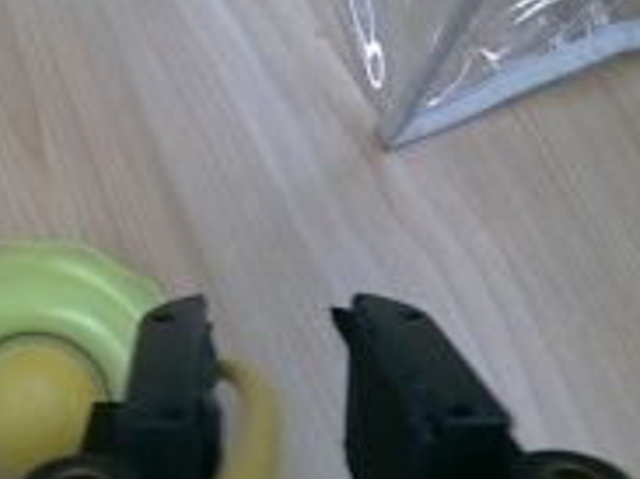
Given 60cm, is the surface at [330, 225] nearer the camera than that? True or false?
True
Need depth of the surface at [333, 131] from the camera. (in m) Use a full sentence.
The surface at [333, 131] sits 0.277m from the camera.
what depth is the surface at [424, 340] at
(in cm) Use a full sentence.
The surface at [424, 340] lies at roughly 9.1cm from the camera.
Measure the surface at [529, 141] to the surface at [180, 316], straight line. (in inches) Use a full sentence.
Going straight from the surface at [529, 141] to the surface at [180, 316] covers 8.8in.
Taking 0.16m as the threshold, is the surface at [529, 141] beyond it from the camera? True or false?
True
